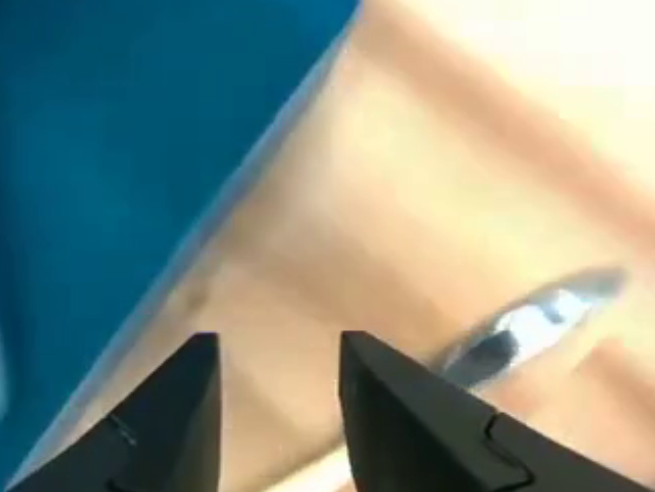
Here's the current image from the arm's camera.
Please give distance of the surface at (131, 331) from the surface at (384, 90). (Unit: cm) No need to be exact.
Approx. 12cm
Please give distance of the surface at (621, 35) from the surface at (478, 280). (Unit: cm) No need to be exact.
Approx. 9cm
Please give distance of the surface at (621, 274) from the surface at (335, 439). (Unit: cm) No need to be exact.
Approx. 11cm
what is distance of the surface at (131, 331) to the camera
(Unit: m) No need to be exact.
Approx. 0.23m
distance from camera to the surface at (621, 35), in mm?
Approx. 230mm
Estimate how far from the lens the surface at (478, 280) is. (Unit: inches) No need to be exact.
Approx. 9in
